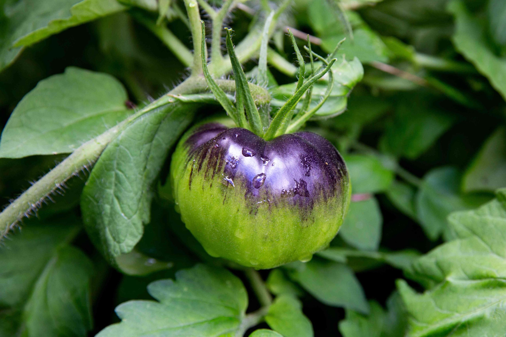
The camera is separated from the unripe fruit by 0.191 m.
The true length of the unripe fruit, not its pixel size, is 0.061 m.
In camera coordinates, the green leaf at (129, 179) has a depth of 0.220 m.
